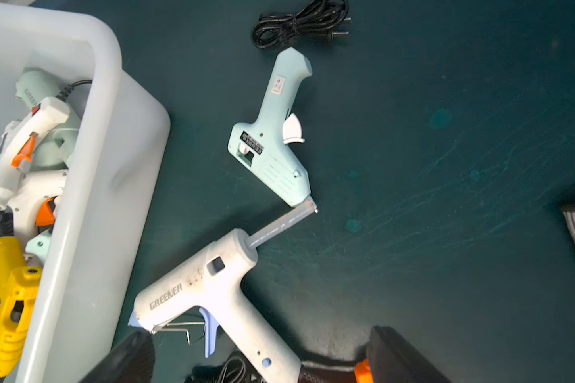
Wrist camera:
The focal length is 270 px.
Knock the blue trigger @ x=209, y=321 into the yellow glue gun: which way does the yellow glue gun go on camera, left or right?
left
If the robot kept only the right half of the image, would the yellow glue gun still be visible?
no
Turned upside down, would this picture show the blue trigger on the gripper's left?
no
